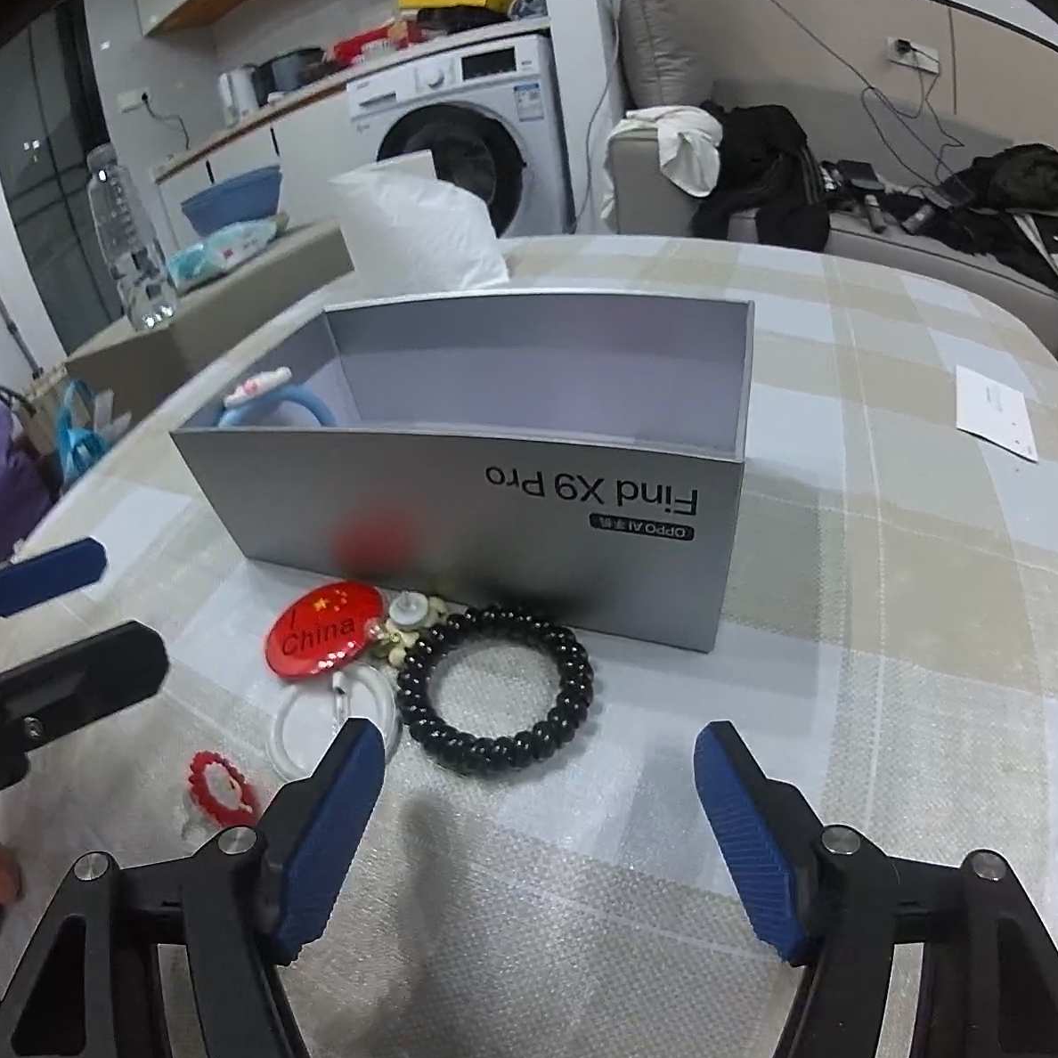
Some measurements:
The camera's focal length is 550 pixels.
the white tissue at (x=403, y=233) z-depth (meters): 0.357
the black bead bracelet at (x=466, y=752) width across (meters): 0.052
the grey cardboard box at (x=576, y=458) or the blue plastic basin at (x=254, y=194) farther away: blue plastic basin
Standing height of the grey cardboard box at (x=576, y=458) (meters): 0.062
